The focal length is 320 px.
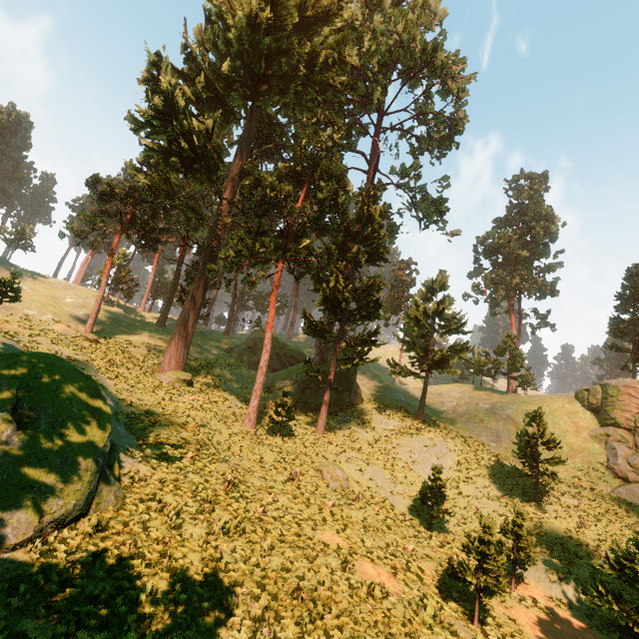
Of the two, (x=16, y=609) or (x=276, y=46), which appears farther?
(x=276, y=46)

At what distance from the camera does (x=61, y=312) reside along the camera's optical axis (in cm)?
3325

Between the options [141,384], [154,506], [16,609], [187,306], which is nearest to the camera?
[16,609]

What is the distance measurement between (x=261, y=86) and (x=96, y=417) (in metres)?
32.5

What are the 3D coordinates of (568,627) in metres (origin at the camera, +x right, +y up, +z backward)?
(10.23, -12.65, -13.12)

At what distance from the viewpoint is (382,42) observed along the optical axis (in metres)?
30.6

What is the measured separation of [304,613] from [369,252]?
83.9ft

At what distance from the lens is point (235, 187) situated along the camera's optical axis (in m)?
31.9

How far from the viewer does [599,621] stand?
1380 cm

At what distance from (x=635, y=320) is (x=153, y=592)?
167 feet

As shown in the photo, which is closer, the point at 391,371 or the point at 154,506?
the point at 154,506

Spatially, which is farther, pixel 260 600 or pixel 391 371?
pixel 391 371

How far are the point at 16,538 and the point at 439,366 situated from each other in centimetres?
3154

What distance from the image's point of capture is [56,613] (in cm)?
752

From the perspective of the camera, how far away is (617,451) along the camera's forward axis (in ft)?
92.9

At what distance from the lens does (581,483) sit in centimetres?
2756

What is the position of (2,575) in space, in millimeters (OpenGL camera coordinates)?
(-7833, -6328, -7895)

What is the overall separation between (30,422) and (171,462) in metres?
6.10

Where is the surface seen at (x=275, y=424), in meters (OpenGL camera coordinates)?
(-3.70, -8.77, -26.61)

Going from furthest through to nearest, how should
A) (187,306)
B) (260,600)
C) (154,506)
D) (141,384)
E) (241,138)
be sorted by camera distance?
(241,138) → (187,306) → (141,384) → (154,506) → (260,600)

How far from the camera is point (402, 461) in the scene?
83.5 ft

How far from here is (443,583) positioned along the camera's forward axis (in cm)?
1320

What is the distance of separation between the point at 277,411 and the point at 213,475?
1011 cm
